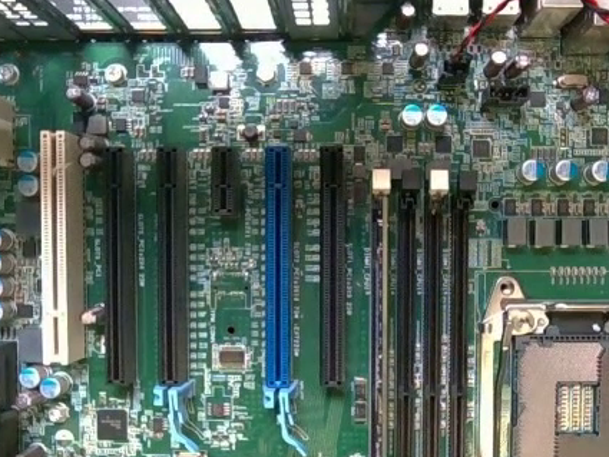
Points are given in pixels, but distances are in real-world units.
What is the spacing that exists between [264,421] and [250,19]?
0.15 meters

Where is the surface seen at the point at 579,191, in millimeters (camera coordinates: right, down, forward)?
(108, -15, 214)

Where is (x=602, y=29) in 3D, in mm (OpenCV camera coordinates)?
(103, -69, 193)

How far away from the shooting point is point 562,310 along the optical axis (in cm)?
21.0

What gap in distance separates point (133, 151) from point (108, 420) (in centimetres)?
10.7

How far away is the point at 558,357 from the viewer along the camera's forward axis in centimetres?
21.0

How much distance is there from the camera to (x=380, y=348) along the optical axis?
214 millimetres

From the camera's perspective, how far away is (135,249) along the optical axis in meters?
0.23

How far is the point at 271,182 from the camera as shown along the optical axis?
21.5 centimetres

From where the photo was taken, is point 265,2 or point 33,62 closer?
point 265,2

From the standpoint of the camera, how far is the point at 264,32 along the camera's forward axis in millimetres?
222

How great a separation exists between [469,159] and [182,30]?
0.12m

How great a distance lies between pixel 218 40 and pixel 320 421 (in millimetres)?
155

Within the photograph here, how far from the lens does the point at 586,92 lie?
0.20 meters

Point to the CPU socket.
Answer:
(576, 410)

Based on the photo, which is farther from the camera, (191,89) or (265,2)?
(191,89)

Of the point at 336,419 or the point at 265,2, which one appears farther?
the point at 336,419

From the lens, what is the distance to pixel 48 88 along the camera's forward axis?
23.2 cm
